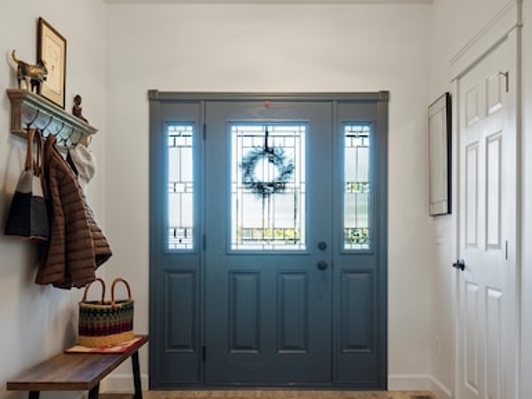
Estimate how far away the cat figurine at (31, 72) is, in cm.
257.4
